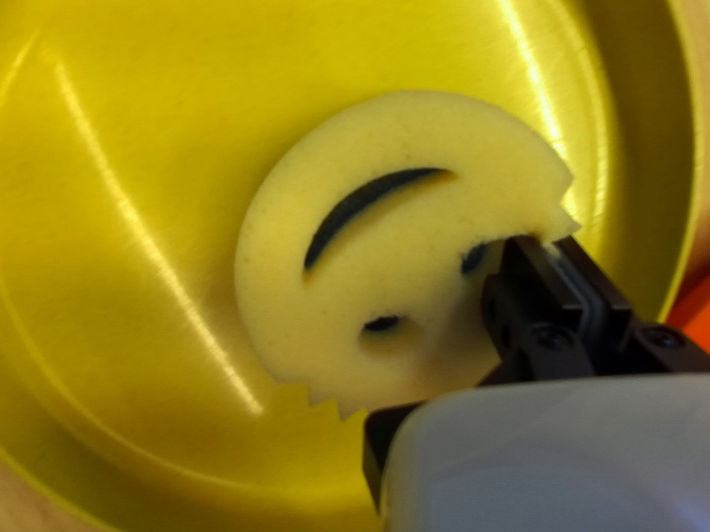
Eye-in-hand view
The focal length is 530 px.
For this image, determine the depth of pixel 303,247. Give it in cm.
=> Somewhere near 14.9 centimeters.
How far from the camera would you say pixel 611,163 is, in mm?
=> Approximately 194 millimeters.
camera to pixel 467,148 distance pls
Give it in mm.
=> 140 millimeters.
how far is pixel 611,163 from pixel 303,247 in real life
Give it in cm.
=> Looks like 12.0 centimeters.
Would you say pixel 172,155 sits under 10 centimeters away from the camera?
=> No.
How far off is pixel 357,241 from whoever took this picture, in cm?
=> Pixel 357,241 sits about 14.9 centimeters away.
